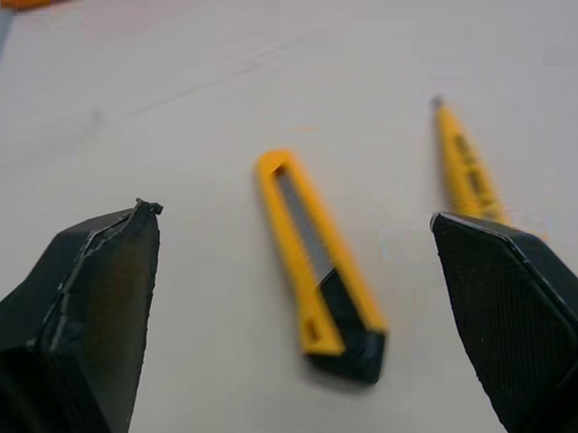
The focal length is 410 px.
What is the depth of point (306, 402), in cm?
17.0
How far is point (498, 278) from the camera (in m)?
0.072
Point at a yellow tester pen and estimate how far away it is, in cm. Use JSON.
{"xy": [468, 170], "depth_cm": 22.5}
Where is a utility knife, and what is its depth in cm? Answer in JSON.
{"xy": [321, 268], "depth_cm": 20.1}
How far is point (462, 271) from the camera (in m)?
0.086
